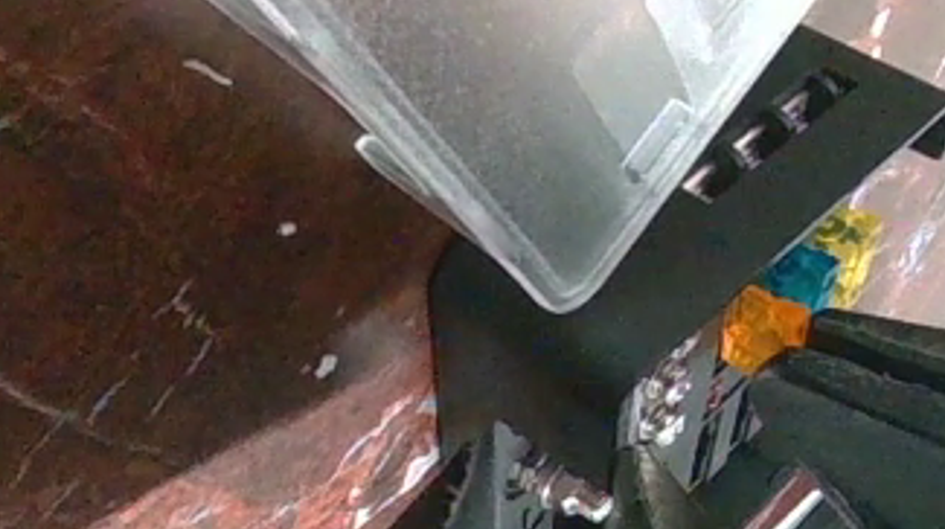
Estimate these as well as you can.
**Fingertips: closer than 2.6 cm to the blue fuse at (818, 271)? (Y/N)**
N

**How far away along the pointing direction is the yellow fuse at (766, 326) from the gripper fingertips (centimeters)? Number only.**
2.2

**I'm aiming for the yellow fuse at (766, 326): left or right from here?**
right

